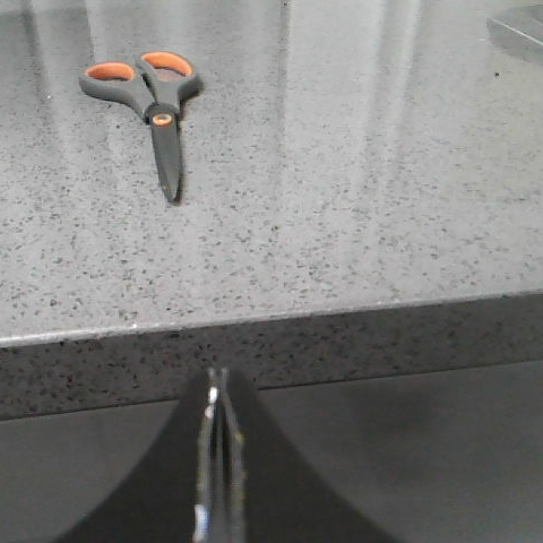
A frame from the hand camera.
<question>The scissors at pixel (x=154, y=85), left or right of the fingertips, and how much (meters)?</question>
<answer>Around 0.038 meters left.</answer>
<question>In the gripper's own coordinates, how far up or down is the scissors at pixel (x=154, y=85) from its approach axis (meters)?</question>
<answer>Move 0.050 meters up.</answer>
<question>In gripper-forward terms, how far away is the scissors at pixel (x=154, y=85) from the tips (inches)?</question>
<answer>I'd say 10.9 inches.</answer>
